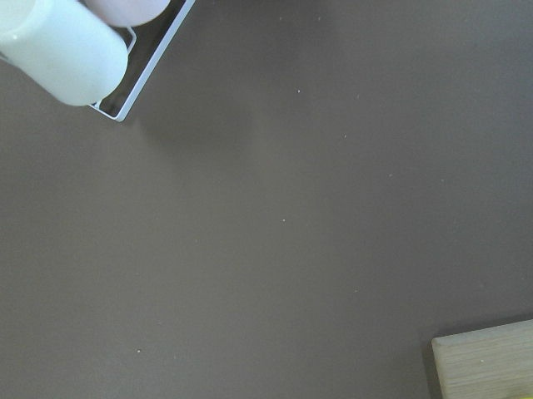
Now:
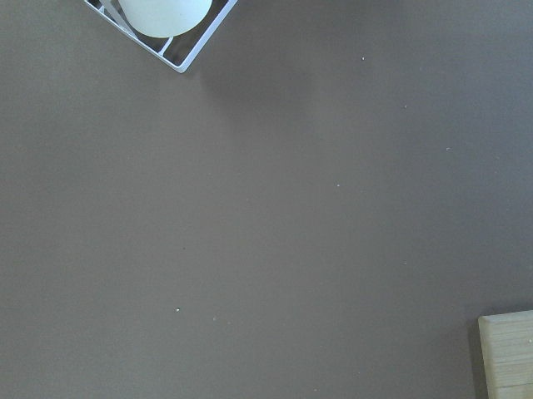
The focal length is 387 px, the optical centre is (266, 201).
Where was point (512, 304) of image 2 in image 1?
[465, 324]
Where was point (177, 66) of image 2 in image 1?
[114, 116]
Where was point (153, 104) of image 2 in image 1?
[96, 155]
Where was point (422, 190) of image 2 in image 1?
[368, 219]
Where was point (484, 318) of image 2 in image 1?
[436, 341]
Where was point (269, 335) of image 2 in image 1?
[229, 371]
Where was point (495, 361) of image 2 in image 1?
[449, 382]
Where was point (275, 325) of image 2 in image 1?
[234, 361]
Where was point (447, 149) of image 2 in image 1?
[390, 175]
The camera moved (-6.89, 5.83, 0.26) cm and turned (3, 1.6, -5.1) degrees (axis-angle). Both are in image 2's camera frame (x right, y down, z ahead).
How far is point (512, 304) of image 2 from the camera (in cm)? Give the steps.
In image 1: (465, 324)
Lens distortion: small
Without the rotation = (465, 324) rotated by (-3, -1.6, 5.1) degrees = (443, 362)
Parallax in x = 443 - 512 = -69 px
Pixels from centre = 443 - 266 = 177 px
Depth = (focal length × move right - pixels from centre × move ahead) / parallax = (387 × (-6.89) - 177 × 0.26) / (-69) = (-2666.43 - 46.02) / (-69) = -2712.45 / (-69) = 39.3 cm
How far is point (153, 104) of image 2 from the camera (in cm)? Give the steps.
In image 1: (96, 155)
Lens distortion: small
Without the rotation = (96, 155) rotated by (-3, -1.6, 5.1) degrees = (88, 159)
Parallax in x = 88 - 153 = -65 px
Pixels from centre = 88 - 266 = -178 px
Depth = (focal length × move right - pixels from centre × move ahead) / parallax = (387 × (-6.89) - (-178) × 0.26) / (-65) = (-2666.43 - (-46.28)) / (-65) = -2620.15 / (-65) = 40.3 cm
